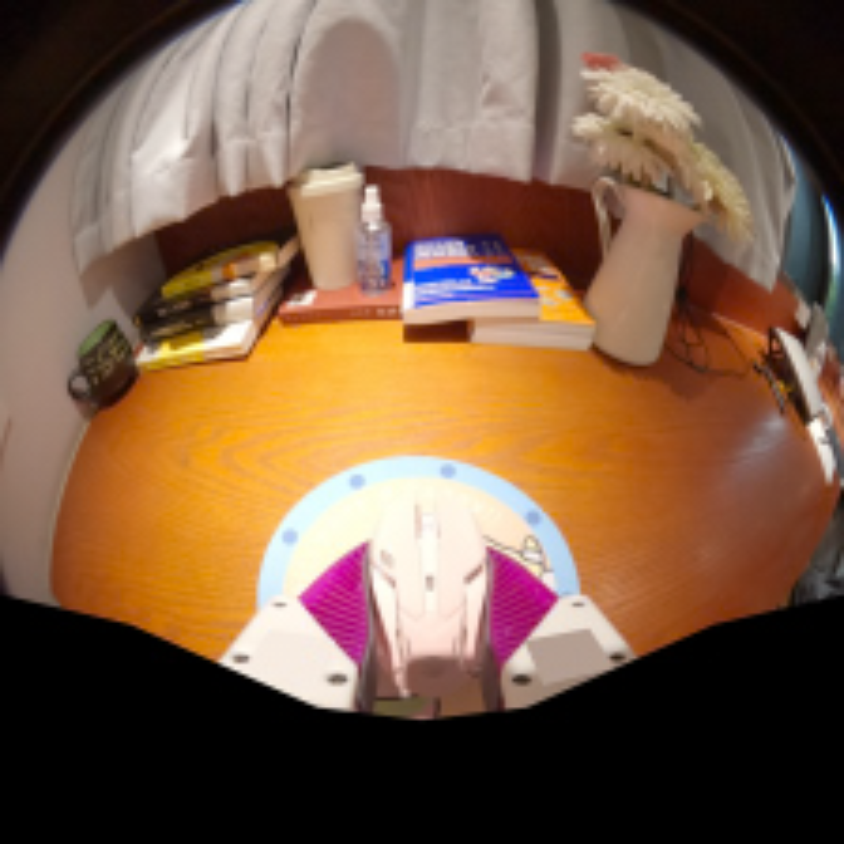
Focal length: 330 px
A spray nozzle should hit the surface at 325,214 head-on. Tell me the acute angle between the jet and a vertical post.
81°
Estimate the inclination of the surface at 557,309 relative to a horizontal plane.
2°
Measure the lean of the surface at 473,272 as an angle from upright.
84°
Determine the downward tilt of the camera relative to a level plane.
50°
